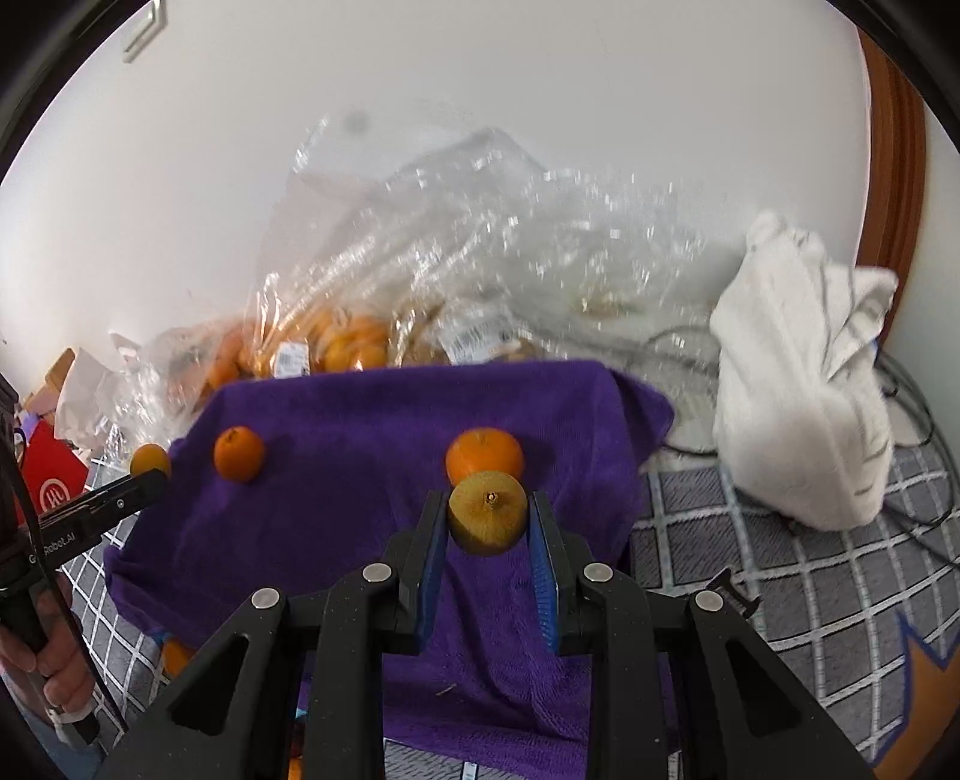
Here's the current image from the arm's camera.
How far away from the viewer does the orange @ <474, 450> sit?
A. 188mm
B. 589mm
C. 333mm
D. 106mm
A.
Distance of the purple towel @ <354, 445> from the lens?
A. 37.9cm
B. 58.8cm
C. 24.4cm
C.
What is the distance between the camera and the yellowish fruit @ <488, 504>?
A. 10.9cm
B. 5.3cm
A.
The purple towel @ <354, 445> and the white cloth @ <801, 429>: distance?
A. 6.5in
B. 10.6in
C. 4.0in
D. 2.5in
B.
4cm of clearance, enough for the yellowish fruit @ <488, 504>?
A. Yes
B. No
A.
